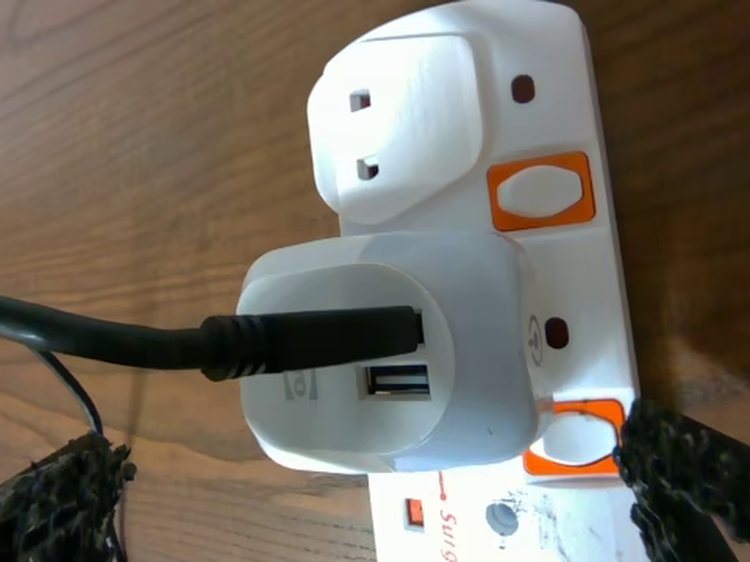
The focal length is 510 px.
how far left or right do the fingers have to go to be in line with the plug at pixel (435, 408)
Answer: right by 15 millimeters
